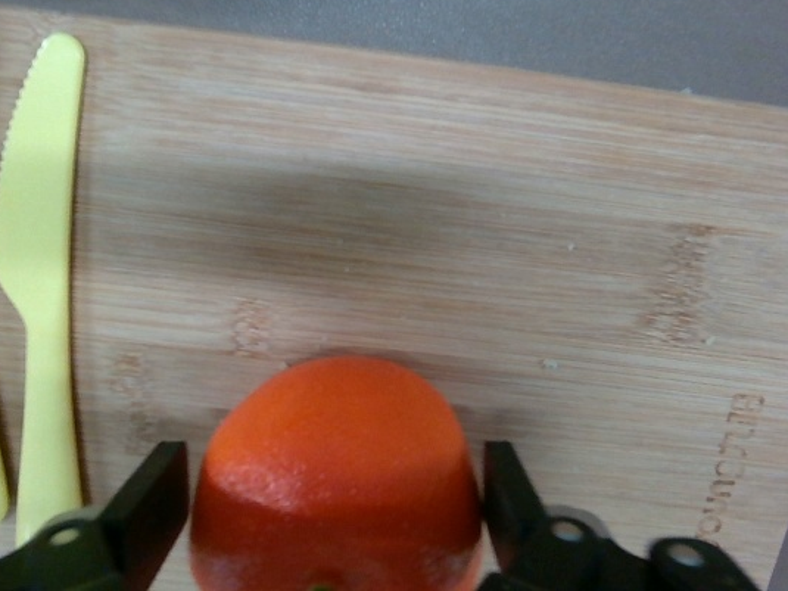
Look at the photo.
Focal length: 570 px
Say how far the tool tip is from the yellow knife at 44,282.

About 9.7 centimeters.

distance from fingertips to the orange at 329,481?

About 4.3 centimeters.

